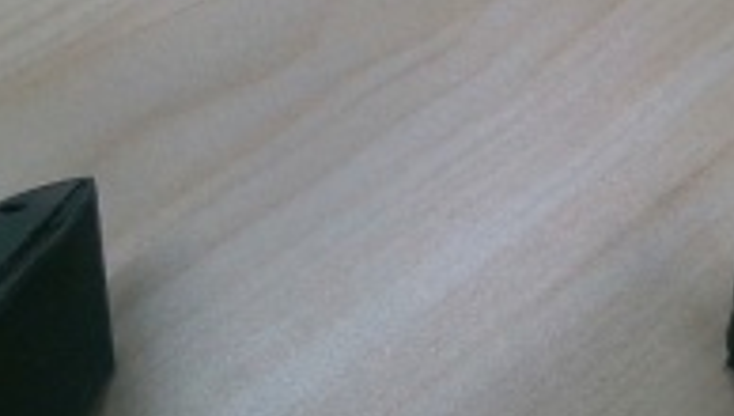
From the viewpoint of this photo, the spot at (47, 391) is 3.0in away.
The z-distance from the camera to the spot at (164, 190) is 4.6in.
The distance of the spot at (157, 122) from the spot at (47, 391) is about 2.1in.
